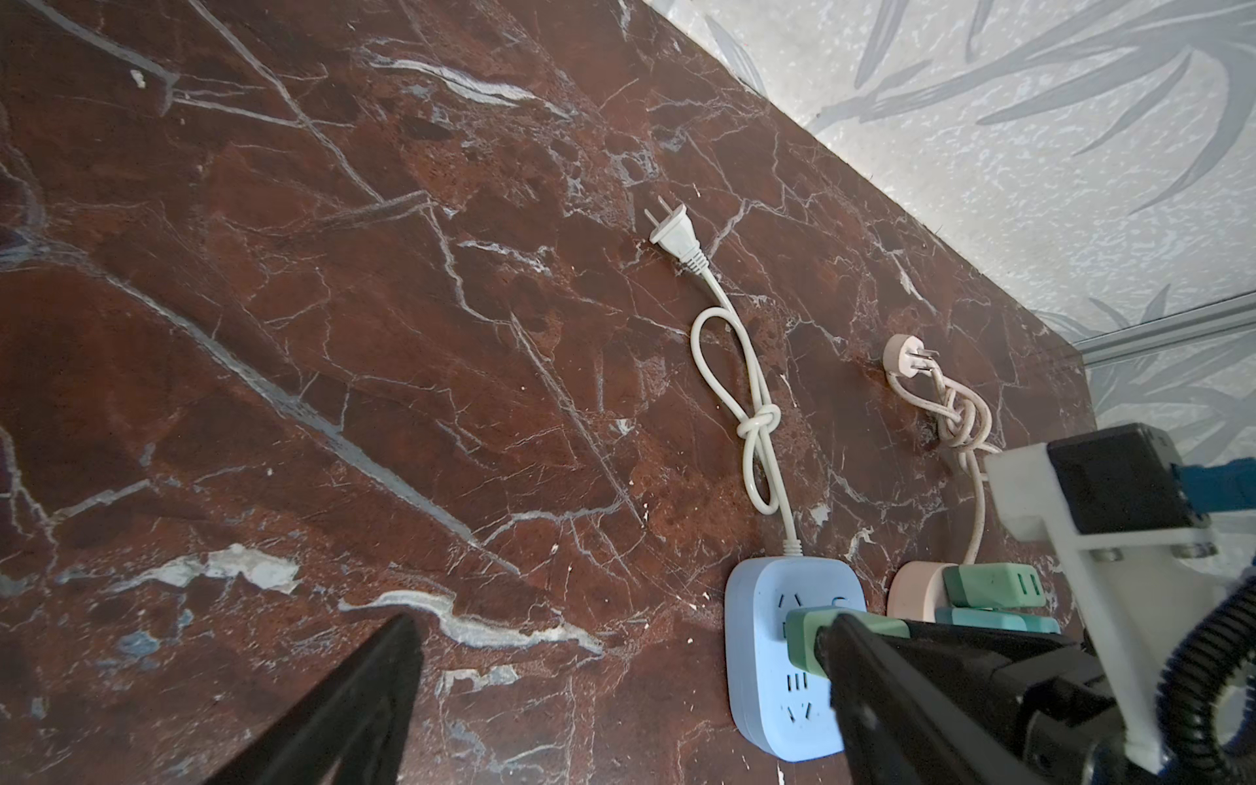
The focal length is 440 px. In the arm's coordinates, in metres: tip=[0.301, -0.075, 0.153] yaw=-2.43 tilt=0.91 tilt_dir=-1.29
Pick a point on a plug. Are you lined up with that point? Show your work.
Plug: pixel (674, 238)
Spot straight below the gripper: (481, 596)
Error right in the image ≈ 0.107 m
Error up in the image ≈ 0.216 m
Image right, in the arm's axes = (cos(yaw), sin(yaw)) = (cos(-2.43), sin(-2.43)) = (-0.757, -0.653)
Image up, in the arm's axes = (-sin(yaw), cos(yaw)) = (0.653, -0.757)
Move = error right × image right + error up × image up = 0.107 × (-0.757, -0.653) + 0.216 × (0.653, -0.757) = (0.060, -0.233) m
Goal = tip + move = (0.301, -0.075) + (0.060, -0.233) = (0.361, -0.308) m
Distance to move = √(0.060² + (-0.233)²) = 0.241 m
Lined up (within 0.02 m)? 0.241 ≥ 0.02, so no
